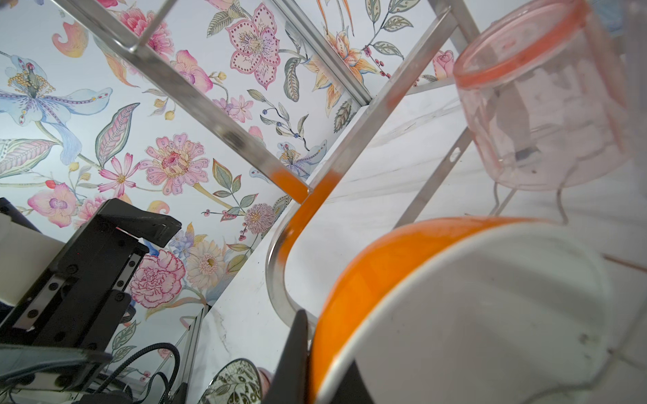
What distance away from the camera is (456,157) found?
0.181 metres

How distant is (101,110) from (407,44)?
675 mm

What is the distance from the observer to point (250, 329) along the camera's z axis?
40.7 centimetres

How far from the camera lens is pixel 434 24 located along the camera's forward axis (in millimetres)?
155

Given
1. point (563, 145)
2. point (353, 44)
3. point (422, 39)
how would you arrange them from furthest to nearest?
point (353, 44) → point (422, 39) → point (563, 145)

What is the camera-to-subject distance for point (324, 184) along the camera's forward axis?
0.488ft

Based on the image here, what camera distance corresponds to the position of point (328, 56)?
23.75 inches

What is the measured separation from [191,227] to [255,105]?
0.359 m

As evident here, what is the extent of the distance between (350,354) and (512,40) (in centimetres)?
16.0

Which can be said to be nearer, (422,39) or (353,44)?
(422,39)

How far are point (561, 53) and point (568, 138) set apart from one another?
0.141 ft

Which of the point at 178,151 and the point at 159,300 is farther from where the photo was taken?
the point at 159,300

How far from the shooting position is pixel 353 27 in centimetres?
49.1

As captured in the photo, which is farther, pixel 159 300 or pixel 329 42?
pixel 159 300

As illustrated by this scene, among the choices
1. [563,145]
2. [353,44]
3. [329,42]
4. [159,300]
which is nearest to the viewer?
[563,145]

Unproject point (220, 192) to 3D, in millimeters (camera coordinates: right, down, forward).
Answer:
(-287, -26, 624)

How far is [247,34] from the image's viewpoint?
1.806ft

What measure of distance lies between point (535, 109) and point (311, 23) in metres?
0.604

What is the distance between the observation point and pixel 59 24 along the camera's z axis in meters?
0.431

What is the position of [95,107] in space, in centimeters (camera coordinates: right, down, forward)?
(-51.5, -20.1, 48.5)

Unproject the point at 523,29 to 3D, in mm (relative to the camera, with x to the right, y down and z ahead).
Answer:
(103, -83, 119)

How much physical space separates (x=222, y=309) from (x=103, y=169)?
0.423m

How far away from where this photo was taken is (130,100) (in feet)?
1.652
